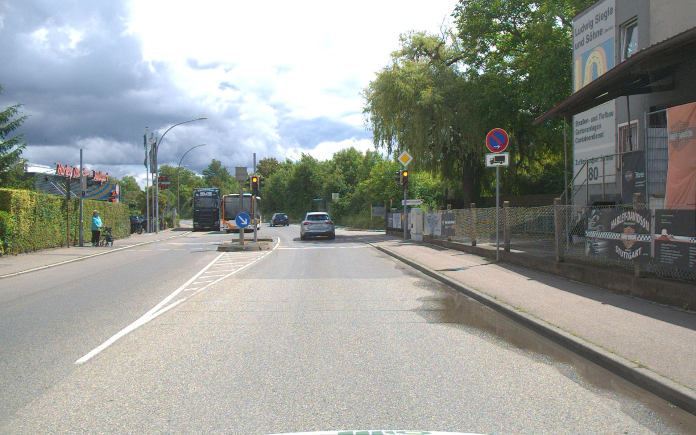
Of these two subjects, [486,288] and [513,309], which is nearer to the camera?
[513,309]

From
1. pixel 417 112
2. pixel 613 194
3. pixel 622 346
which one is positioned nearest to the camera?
pixel 622 346

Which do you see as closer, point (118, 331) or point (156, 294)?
point (118, 331)

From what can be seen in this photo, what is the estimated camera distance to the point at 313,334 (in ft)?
23.9

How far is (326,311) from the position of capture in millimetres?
8926

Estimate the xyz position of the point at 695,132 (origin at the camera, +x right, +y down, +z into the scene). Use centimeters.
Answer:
(554, -125, 948)

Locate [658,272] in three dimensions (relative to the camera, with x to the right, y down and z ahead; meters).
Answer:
(5.52, 1.00, 10.61)

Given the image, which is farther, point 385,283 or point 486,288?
point 385,283

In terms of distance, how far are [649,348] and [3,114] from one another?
90.6ft

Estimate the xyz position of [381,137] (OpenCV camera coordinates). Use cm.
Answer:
(164, -438, 3495)

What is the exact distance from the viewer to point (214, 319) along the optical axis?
8.17 m

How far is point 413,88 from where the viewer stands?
3131 centimetres

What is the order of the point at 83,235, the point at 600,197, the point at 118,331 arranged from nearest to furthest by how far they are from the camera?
the point at 118,331
the point at 600,197
the point at 83,235

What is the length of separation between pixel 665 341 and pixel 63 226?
24.2m

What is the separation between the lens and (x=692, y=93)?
15.9 meters

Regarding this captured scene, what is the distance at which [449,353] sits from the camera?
6.31 metres

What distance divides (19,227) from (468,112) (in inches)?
912

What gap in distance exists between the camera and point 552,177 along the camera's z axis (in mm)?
33363

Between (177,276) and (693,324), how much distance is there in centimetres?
1080

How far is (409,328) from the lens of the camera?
7740 mm

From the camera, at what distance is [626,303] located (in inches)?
337

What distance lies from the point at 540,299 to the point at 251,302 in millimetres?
4737

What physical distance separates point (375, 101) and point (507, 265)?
63.3 feet
